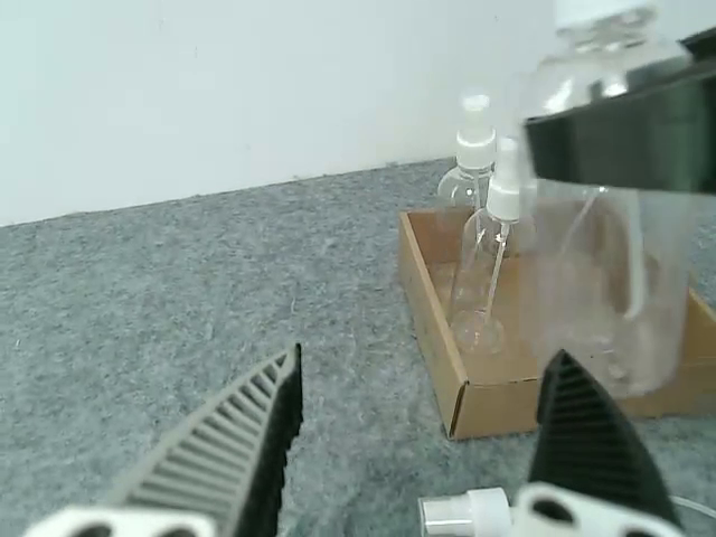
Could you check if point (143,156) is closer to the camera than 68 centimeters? yes
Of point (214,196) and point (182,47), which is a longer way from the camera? point (214,196)
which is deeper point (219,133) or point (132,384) point (219,133)
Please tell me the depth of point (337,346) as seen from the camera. 35.8 centimeters
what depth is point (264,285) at 41.7 centimeters
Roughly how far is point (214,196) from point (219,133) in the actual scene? 6.5 centimeters
